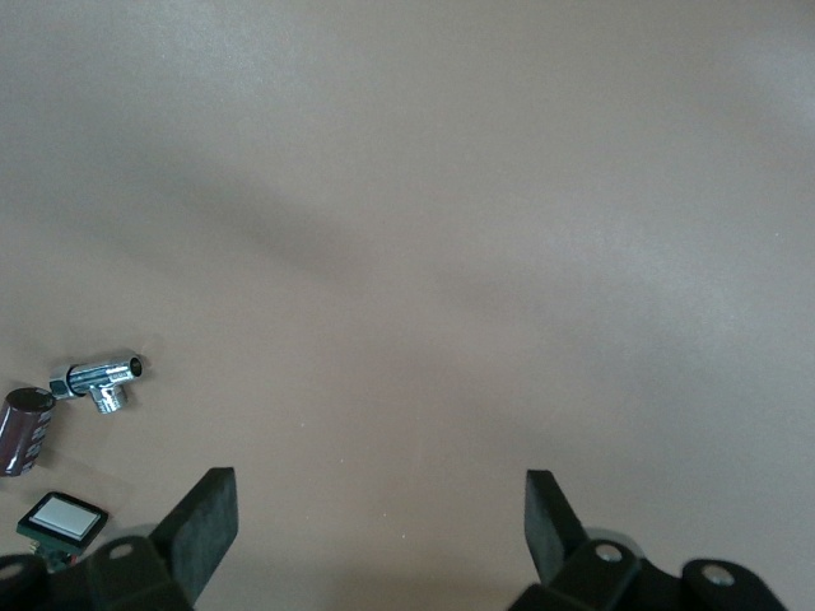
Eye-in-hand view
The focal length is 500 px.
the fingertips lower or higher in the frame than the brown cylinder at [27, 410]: Lower
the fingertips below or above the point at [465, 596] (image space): Above
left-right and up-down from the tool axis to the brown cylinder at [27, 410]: Left 0.266 m, down 0.026 m
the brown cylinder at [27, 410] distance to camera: 0.352 m
